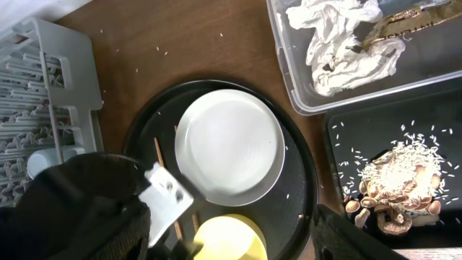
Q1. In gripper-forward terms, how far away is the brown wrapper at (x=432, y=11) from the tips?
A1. about 0.237 m

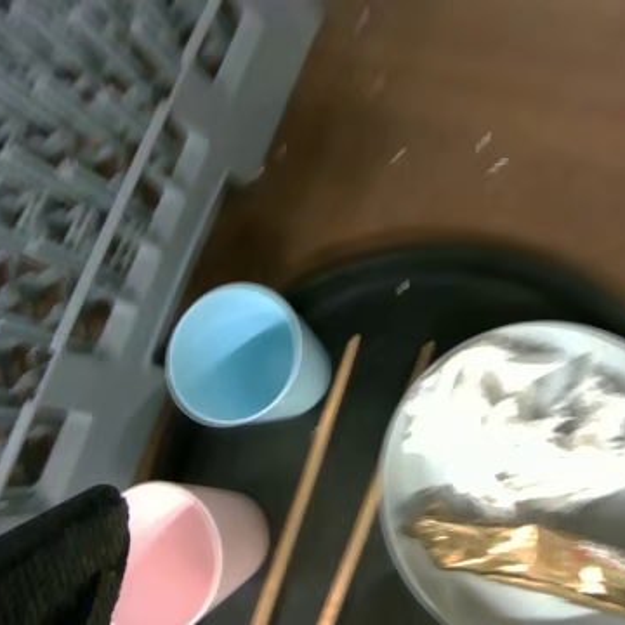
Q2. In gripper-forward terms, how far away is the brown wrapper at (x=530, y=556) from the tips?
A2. about 0.150 m

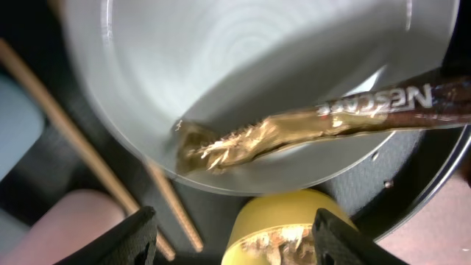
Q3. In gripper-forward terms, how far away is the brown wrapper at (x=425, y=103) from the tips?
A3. about 0.034 m

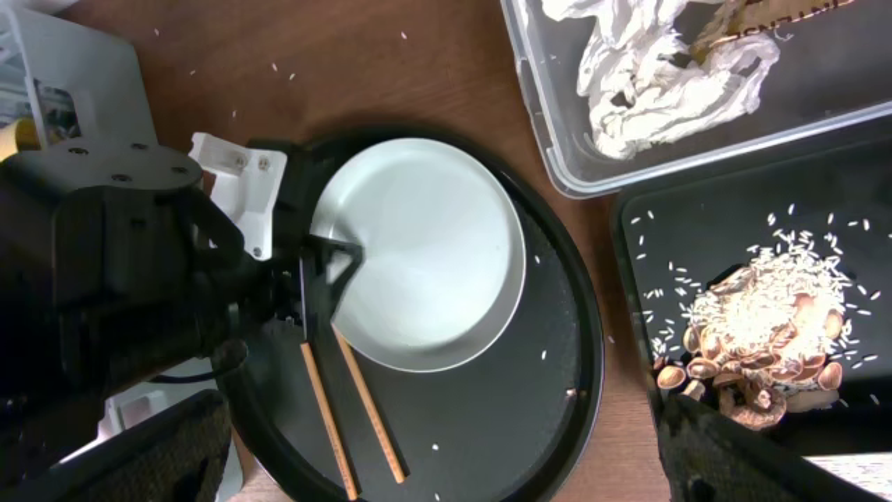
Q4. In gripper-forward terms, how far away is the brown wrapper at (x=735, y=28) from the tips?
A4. about 0.232 m

